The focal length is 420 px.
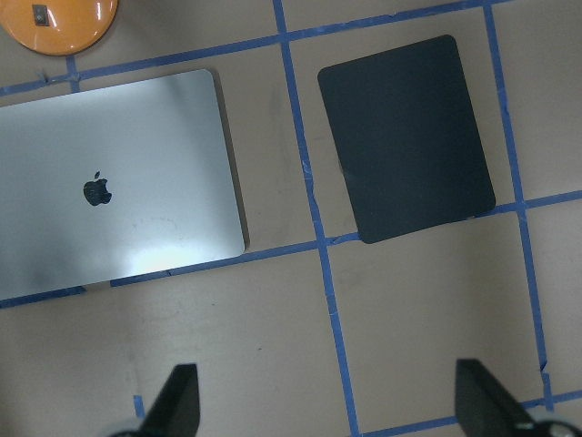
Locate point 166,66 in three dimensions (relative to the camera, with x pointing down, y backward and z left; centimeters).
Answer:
(-17.2, -47.8, 14.3)

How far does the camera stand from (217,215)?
482mm

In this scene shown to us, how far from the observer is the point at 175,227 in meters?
0.48

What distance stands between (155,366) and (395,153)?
1.224 ft

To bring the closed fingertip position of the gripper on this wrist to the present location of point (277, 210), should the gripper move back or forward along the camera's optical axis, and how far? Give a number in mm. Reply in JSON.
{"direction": "forward", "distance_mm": 330}

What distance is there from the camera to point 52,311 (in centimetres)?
49.2

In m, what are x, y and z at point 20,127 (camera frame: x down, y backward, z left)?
(-0.102, -0.472, 0.305)

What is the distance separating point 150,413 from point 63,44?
482mm

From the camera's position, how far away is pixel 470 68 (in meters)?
0.48

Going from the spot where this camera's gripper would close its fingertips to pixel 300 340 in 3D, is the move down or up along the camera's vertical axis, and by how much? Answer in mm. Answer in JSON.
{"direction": "down", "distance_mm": 86}

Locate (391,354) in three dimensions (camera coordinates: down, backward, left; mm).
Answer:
(161, -501, -117)

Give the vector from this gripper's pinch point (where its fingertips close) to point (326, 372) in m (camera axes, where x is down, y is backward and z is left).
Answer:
(0.125, -0.341, -0.028)

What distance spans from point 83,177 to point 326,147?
27.8 centimetres

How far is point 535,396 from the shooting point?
19.99 inches

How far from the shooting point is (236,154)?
1.592ft

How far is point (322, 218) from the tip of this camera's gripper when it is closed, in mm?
336

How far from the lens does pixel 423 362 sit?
0.50m

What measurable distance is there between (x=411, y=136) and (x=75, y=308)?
1.432 feet

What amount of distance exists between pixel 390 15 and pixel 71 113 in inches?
14.82

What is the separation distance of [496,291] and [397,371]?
0.15 m

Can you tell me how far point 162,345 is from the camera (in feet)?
1.63

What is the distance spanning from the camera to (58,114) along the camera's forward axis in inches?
18.61
